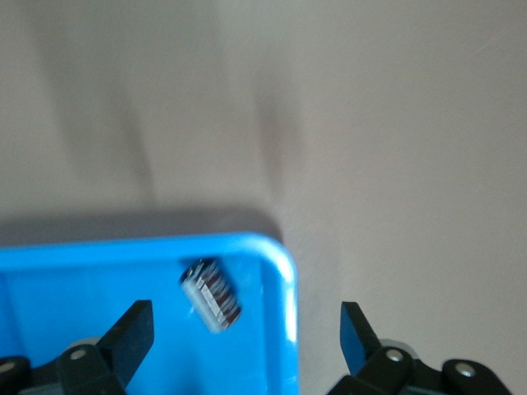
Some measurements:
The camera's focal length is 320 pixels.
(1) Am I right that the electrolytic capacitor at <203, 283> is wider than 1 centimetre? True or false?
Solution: true
